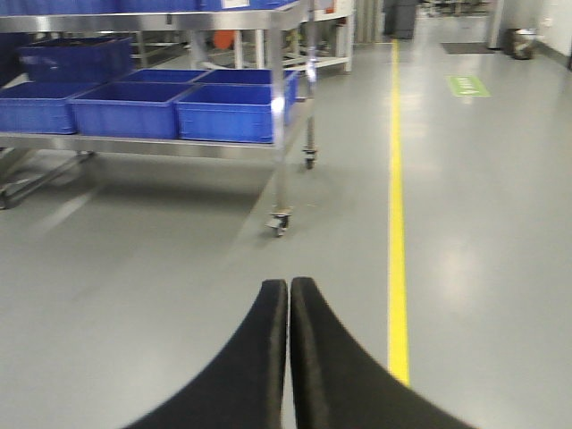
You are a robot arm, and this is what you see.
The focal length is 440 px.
Along the camera's viewing axis, the surface at (199, 229) is 203 centimeters out.
The picture puts the surface at (105, 59) at a depth of 229 centimeters.
The surface at (97, 126) lies at roughly 200 centimeters from the camera.
The range from the camera to the surface at (406, 315) is 130 centimeters.
